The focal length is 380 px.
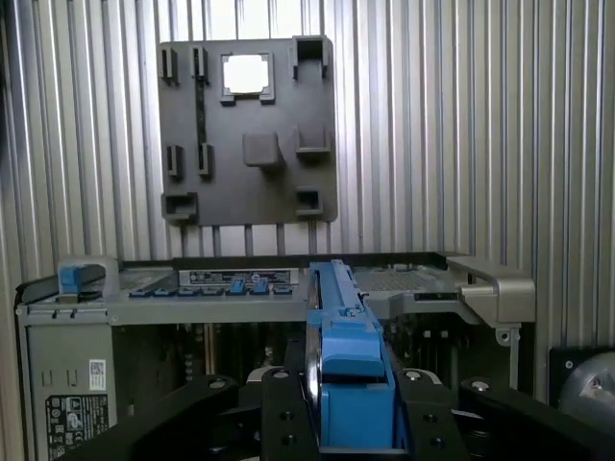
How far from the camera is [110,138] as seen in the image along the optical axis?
0.454 meters

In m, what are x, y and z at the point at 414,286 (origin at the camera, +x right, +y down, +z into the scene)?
(0.096, 0.045, 0.339)

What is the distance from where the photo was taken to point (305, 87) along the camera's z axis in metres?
0.445

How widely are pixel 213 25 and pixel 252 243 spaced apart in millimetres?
263

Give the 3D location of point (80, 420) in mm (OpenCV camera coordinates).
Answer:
(-187, 152, 311)

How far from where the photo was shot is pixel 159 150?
455 mm

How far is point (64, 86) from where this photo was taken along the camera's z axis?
0.451 m

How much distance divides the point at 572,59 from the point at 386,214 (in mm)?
297

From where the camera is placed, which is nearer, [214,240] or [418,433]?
[418,433]

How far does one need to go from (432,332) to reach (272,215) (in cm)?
24.0

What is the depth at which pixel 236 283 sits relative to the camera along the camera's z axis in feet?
1.115

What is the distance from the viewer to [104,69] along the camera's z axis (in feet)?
1.478

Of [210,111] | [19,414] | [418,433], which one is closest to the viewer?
[418,433]

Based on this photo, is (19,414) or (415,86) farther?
(19,414)

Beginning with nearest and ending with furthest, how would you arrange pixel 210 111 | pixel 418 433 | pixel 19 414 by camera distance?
pixel 418 433
pixel 210 111
pixel 19 414

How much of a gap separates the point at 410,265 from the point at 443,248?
5.8cm

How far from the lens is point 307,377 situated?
0.118 meters

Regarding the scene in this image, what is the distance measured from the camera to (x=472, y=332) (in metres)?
0.409

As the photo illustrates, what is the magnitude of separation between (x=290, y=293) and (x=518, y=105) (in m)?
0.370

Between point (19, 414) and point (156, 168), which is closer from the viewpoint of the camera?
point (156, 168)

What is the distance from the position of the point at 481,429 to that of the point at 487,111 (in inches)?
17.49

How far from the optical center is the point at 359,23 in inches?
17.75

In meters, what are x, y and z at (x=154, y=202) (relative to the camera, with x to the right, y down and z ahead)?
(-0.184, -0.041, 0.457)
